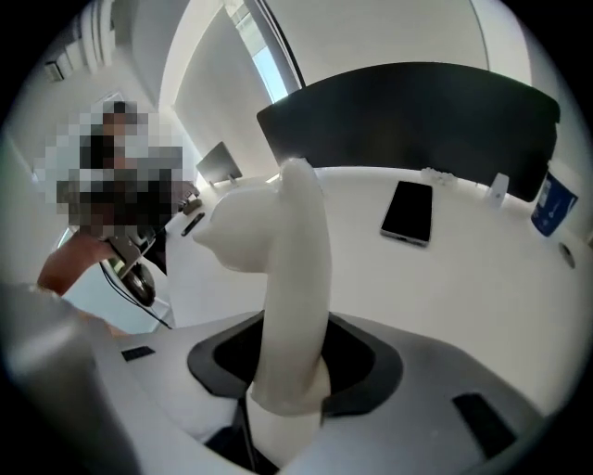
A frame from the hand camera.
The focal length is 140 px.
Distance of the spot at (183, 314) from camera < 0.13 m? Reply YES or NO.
NO.
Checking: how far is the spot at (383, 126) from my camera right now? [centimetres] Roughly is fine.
That's 23 cm.
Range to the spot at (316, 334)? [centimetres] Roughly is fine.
Roughly 7 cm.
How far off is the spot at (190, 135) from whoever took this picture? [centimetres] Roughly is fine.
It's about 106 cm away.
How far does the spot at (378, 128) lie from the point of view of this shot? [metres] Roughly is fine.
About 0.24 m.
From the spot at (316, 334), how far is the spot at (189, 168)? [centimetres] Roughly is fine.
~188 cm
